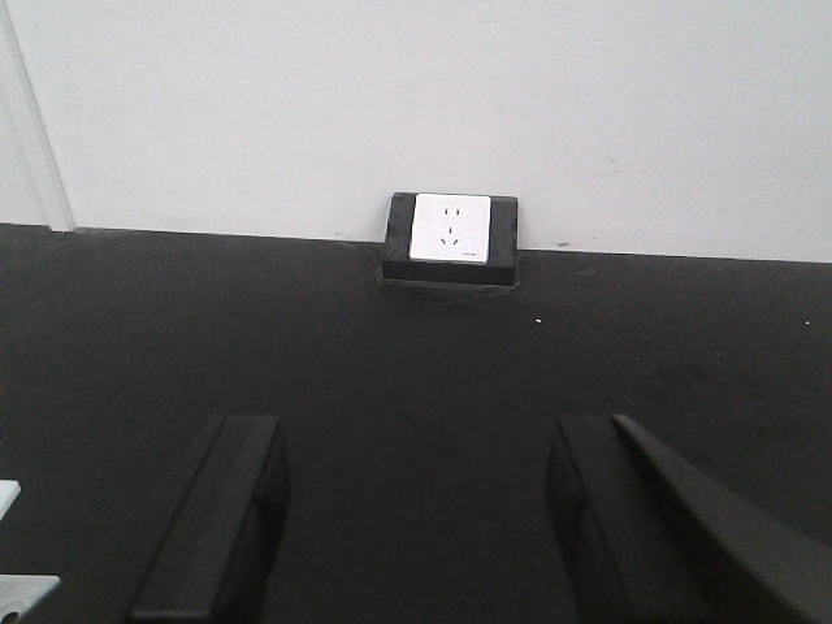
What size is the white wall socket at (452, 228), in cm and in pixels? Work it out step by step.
Real size ≈ 8.5 cm
Edge pixels: (412, 226), (489, 230)
Size in the image = sqrt((489 - 412)^2 + (230 - 226)^2) = 77 px
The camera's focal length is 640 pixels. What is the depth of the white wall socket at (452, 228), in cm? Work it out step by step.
Distance = focal length * real size / size in the image = 640 * 8.5 / 77 = 70.6 cm
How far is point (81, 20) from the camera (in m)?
0.696
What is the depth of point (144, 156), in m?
0.771
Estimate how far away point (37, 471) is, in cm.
48.4
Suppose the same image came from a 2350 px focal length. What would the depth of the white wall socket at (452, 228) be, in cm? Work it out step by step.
Distance = focal length * real size / size in the image = 2350 * 8.5 / 77 = 259.4 cm
